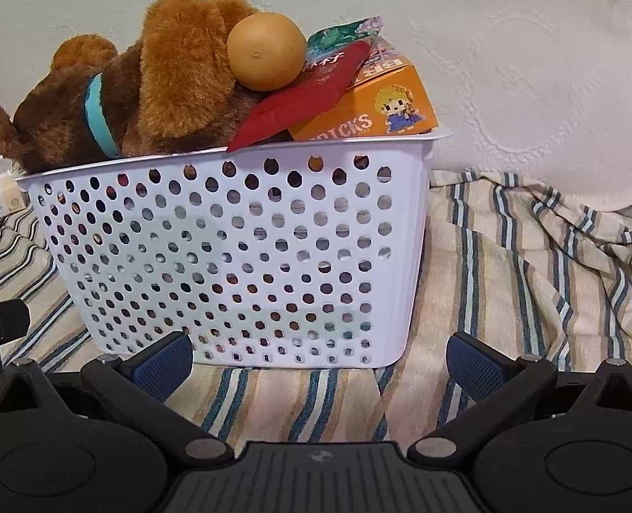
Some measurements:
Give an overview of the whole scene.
A white plastic basket with round holes stands on rumpled fabric striped in cream, tan and blue, with a pale patterned surface behind it. A brown plush toy with a teal band, a round orange object, a red packet and an orange box stick out of the top. The open black jaws of a gripper are visible along the bottom of the photo.

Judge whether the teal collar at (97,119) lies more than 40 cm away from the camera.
Nope.

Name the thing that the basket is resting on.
A striped cloth

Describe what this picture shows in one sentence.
A white perforated basket filled with a brown plush toy, a round orange item and colorful packages sits on striped fabric in front of a robot gripper.

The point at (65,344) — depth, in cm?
Approximately 28.3 cm.

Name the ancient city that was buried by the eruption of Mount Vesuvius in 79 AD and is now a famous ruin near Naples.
Pompeii

